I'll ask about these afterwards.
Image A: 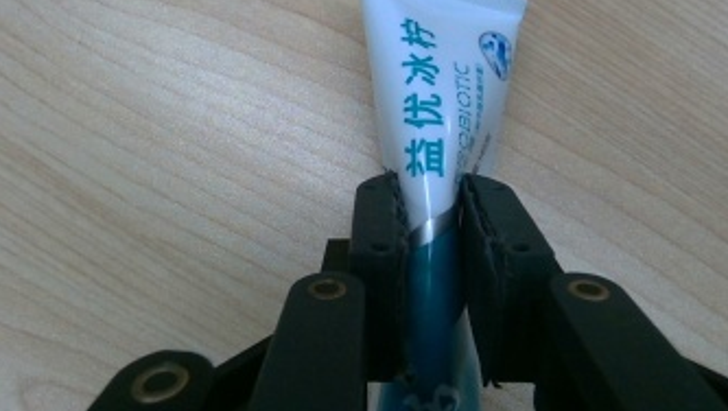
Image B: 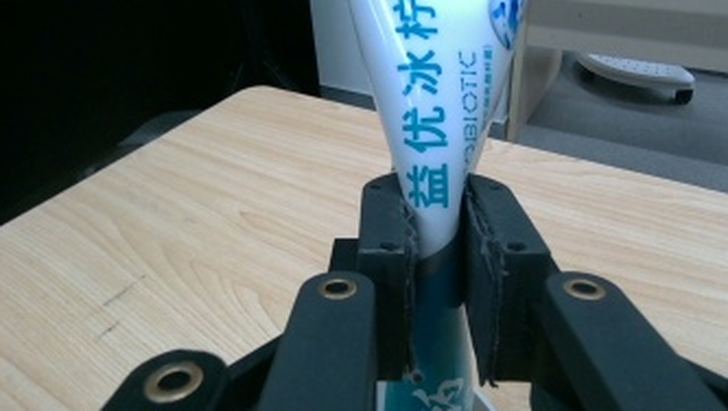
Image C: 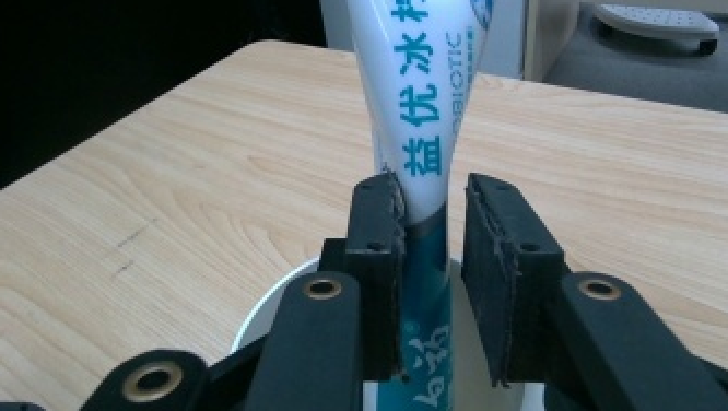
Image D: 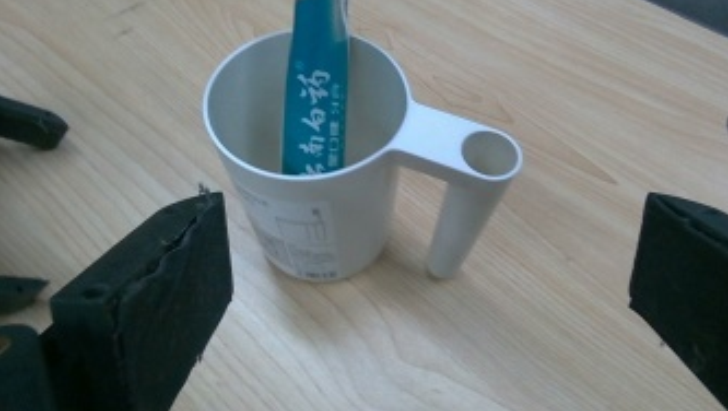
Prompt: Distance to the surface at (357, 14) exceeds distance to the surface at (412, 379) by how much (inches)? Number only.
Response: 5.2

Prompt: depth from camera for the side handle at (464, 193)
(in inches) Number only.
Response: 6.6

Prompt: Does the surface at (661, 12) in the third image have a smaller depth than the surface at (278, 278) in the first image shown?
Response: No

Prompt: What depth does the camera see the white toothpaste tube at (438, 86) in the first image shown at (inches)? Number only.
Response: 3.6

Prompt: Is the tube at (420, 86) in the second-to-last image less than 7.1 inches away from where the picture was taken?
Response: Yes

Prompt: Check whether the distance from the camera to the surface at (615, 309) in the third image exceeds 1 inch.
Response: Yes

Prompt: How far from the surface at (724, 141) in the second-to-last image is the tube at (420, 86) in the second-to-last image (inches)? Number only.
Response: 12.4

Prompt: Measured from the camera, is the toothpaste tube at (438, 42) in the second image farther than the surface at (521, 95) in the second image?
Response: No

